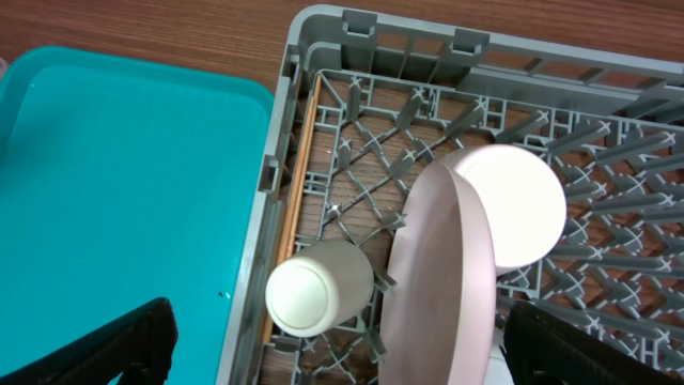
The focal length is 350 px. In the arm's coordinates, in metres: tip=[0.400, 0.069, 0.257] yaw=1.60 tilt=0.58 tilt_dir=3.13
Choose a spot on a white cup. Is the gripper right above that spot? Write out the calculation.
White cup: at (319, 285)
Where the gripper would land: (333, 272)
Error right in the image ~ -0.010 m
Error up in the image ~ -0.009 m
Image right, in the arm's axes = (cos(yaw), sin(yaw)) = (cos(1.60), sin(1.60)) = (-0.029, 1.000)
Image up, in the arm's axes = (-sin(yaw), cos(yaw)) = (-1.000, -0.029)
Move = error right * image right + error up * image up = -0.010 * (-0.029, 1.000) + (-0.009) * (-1.000, -0.029) = (0.009, -0.010) m
New position = tip + move = (0.400, 0.069) + (0.009, -0.010) = (0.409, 0.059) m
Distance to move = sqrt(0.009**2 + (-0.010)**2) = 0.013 m
Lined up (within 0.02 m)? 0.013 < 0.02, so yes
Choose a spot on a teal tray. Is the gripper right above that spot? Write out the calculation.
Teal tray: at (134, 135)
Where the gripper would land: (333, 272)
Error right in the image ~ -0.218 m
Error up in the image ~ 0.134 m
Image right, in the arm's axes = (cos(yaw), sin(yaw)) = (cos(1.60), sin(1.60)) = (-0.029, 1.000)
Image up, in the arm's axes = (-sin(yaw), cos(yaw)) = (-1.000, -0.029)
Move = error right * image right + error up * image up = -0.218 * (-0.029, 1.000) + 0.134 * (-1.000, -0.029) = (-0.128, -0.222) m
New position = tip + move = (0.400, 0.069) + (-0.128, -0.222) = (0.272, -0.153) m
Distance to move = sqrt((-0.128)**2 + (-0.222)**2) = 0.256 m
Lined up (within 0.02 m)? 0.256 >= 0.02, so no
